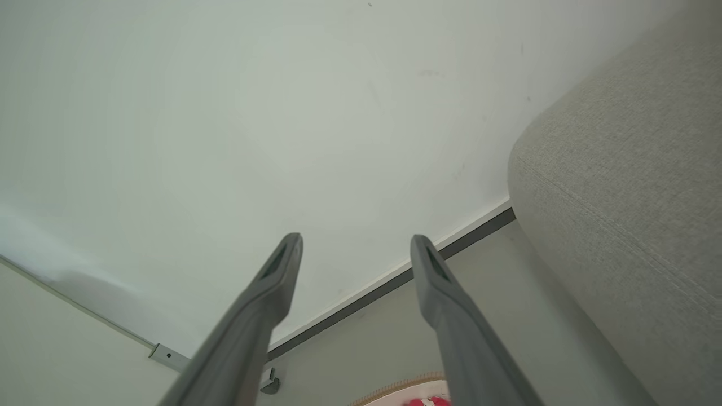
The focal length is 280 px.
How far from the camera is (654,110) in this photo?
8.71 inches

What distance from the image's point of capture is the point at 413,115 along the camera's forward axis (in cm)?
57.6

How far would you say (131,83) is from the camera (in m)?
0.546

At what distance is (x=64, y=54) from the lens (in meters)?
0.509

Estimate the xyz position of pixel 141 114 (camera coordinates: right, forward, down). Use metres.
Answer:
(-0.469, 0.581, -0.242)

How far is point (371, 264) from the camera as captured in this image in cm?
80.1

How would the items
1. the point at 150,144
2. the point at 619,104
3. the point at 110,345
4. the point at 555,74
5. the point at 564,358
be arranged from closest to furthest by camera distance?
the point at 619,104 → the point at 564,358 → the point at 555,74 → the point at 150,144 → the point at 110,345

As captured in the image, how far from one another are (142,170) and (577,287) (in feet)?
2.839

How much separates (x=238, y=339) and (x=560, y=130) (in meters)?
0.381

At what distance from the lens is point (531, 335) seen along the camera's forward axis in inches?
20.03

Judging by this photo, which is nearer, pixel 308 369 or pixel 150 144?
pixel 150 144

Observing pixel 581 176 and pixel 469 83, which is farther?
pixel 469 83

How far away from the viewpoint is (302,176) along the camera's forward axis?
655mm

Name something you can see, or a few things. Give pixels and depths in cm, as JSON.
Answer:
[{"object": "seat", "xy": [631, 180], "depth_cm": 21.4}]

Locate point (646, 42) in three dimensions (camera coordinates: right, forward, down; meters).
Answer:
(0.315, 0.274, -0.201)

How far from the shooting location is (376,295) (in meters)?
0.863

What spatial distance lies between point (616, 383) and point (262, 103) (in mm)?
784

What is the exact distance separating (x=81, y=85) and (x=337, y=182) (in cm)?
57.4
